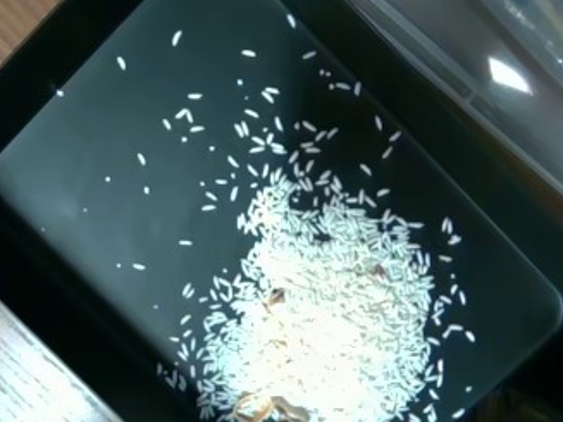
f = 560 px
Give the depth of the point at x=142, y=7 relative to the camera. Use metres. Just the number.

0.256

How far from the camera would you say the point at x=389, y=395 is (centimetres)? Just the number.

27.6

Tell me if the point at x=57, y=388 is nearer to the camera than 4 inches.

No.

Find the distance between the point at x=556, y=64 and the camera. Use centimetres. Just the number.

26.2

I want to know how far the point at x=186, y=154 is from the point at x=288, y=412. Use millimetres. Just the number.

133

